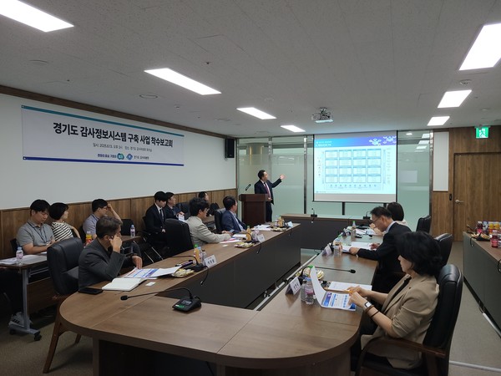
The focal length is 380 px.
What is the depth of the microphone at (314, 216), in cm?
792.3
